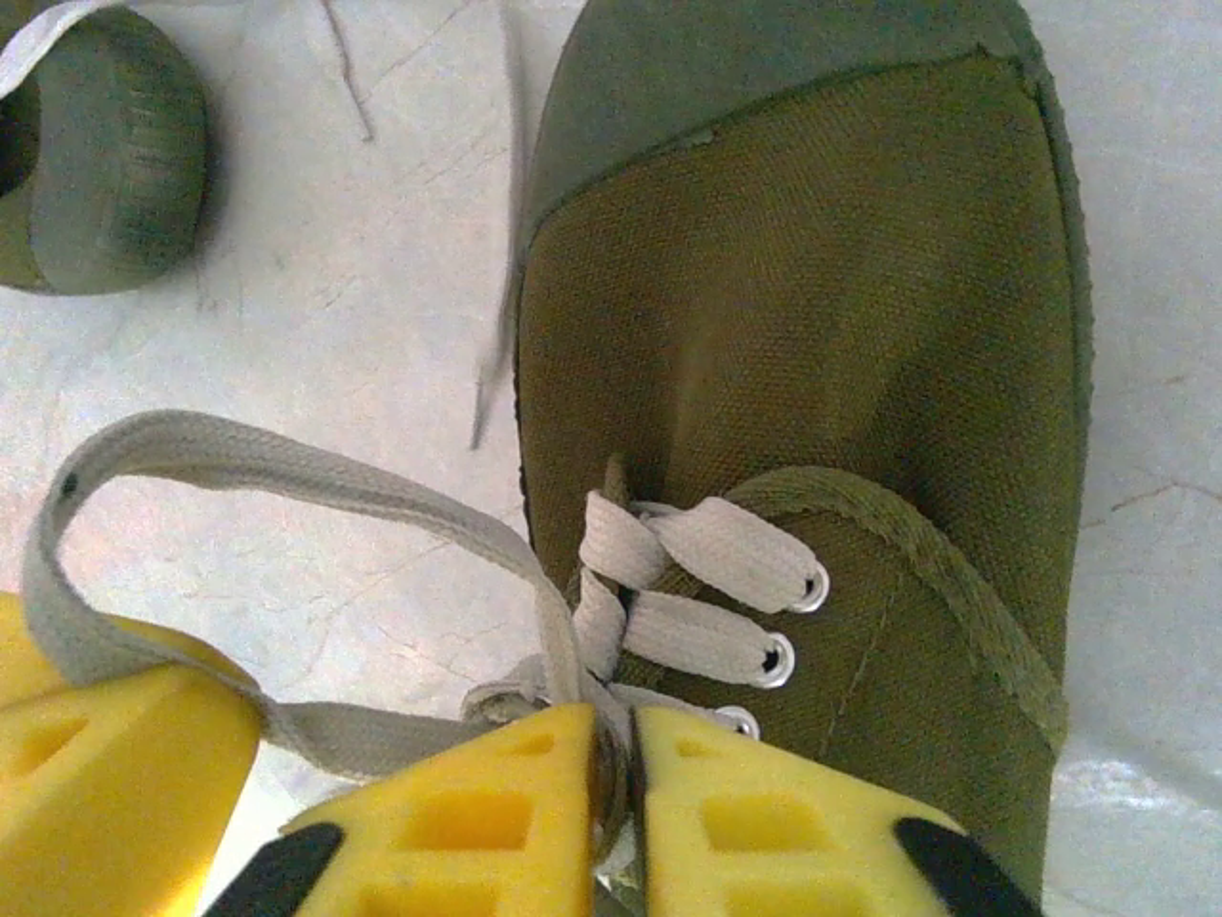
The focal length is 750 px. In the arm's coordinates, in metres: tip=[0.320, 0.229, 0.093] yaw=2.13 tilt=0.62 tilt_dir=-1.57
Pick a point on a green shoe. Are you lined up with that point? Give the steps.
Green shoe: pixel (799, 297)
Where the gripper would land if lowered straight down: (666, 698)
Gap right in the picture ≈ 0.010 m
Gap up in the picture ≈ 0.056 m
Picture right, in the arm's axes = (cos(yaw), sin(yaw)) = (cos(2.13), sin(2.13)) = (-0.531, 0.848)
Picture up, in the arm's axes = (-sin(yaw), cos(yaw)) = (-0.848, -0.531)
Move = gap right × picture right + gap up × picture up = 0.010 × (-0.531, 0.848) + 0.056 × (-0.848, -0.531) = (-0.053, -0.021) m
New position = tip + move = (0.320, 0.229) + (-0.053, -0.021) = (0.267, 0.208) m
Distance to move = √((-0.053)² + (-0.021)²) = 0.057 m
Lined up (within 0.02 m)? 0.057 ≥ 0.02, so no
